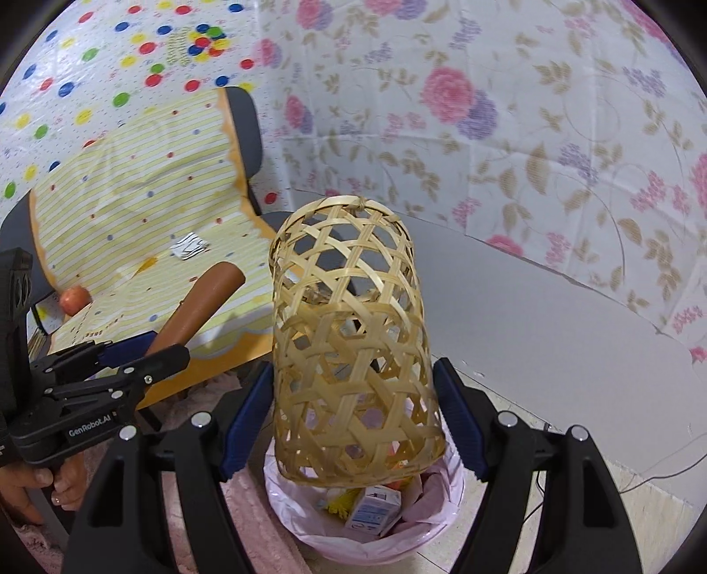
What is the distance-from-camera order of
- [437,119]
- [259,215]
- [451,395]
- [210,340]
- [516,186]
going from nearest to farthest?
[451,395], [210,340], [516,186], [437,119], [259,215]

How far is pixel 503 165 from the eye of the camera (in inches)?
14.29

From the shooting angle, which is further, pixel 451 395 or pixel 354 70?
pixel 354 70

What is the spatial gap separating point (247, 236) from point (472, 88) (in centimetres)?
48.2

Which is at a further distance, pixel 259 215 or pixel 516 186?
pixel 259 215

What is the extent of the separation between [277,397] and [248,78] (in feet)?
3.067

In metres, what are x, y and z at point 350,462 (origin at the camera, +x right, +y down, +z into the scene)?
(-0.001, 0.058, 0.084)

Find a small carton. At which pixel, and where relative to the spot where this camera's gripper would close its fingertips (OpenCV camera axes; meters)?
(373, 512), offset (0.034, 0.324, 0.225)

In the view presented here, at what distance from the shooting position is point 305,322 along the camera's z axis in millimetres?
108

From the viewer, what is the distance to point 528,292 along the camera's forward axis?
444mm

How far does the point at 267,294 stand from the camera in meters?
0.323

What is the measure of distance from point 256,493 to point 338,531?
0.544 feet

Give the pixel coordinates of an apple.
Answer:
(75, 300)

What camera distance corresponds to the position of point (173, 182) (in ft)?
1.533

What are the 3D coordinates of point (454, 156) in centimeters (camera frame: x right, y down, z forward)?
(18.4, -25.8, 42.4)

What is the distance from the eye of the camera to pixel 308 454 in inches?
3.36

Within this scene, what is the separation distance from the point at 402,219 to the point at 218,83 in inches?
27.38

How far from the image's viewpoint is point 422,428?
0.091 meters

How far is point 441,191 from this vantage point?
1.602 ft

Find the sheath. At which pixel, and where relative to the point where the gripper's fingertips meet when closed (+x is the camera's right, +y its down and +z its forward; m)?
[199, 304], offset (-0.107, -0.032, 0.037)

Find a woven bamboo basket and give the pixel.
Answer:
(353, 335)
